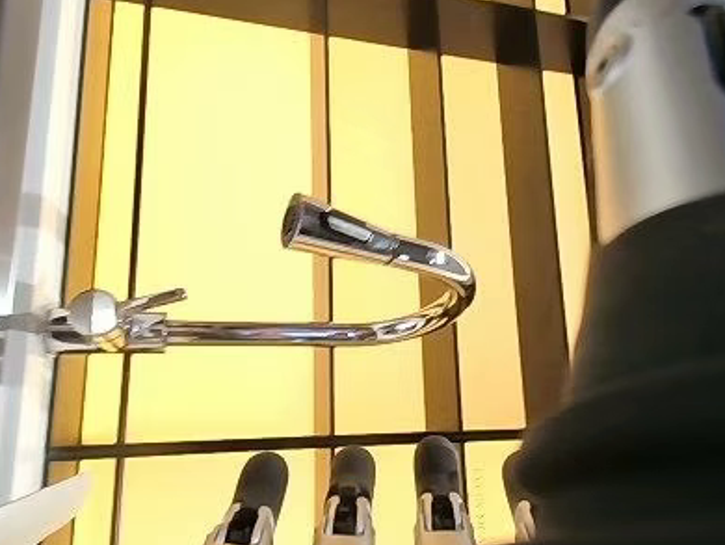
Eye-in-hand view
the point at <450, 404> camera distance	69.5 cm.
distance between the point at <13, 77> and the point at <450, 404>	55.4 cm.
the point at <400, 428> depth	66.6 cm.
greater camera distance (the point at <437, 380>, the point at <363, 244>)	The point at <437, 380>.
